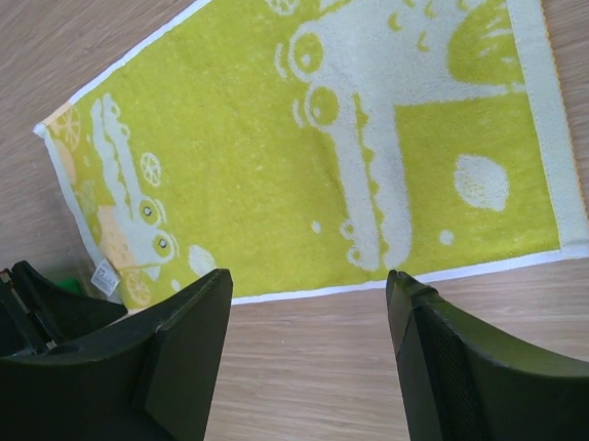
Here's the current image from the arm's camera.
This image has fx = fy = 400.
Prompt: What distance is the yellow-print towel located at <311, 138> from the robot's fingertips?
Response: 161 millimetres.

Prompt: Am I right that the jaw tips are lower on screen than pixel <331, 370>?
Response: No.

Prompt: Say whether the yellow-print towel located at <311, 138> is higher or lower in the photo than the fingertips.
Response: Higher.

